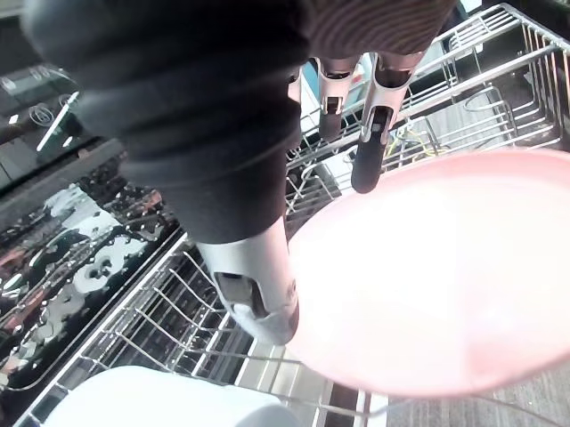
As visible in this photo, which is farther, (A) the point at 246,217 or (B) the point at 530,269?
(B) the point at 530,269

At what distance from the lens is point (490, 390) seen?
0.290 feet

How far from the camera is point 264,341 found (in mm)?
86

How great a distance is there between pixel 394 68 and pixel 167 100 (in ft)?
0.343

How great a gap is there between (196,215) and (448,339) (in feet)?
0.357

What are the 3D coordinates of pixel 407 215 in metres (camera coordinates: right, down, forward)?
(0.093, -0.006, 0.195)

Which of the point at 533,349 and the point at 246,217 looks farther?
the point at 533,349

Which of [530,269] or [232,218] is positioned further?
[530,269]

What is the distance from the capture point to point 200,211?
61 mm

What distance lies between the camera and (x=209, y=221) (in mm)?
63

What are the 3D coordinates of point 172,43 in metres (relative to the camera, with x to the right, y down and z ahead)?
(-0.016, -0.028, 0.042)

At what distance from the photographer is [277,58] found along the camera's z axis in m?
0.049

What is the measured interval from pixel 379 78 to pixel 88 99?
11.7 cm

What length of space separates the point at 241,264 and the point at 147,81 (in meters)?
0.044

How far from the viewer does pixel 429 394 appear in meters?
0.095

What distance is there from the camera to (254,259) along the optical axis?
0.229ft

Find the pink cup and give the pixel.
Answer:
(444, 277)

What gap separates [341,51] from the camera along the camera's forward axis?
3.11 inches
